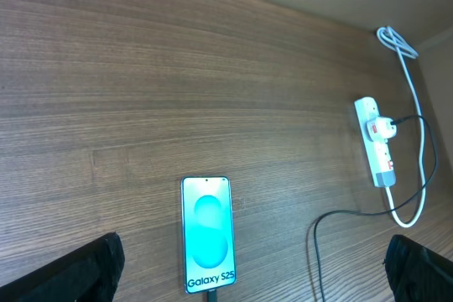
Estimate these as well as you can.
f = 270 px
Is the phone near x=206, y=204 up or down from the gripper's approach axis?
Down.

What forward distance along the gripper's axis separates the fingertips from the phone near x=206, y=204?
228 millimeters forward.

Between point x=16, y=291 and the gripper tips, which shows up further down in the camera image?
Point x=16, y=291.

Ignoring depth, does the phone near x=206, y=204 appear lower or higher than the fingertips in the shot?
Higher.

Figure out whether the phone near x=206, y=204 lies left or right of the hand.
left

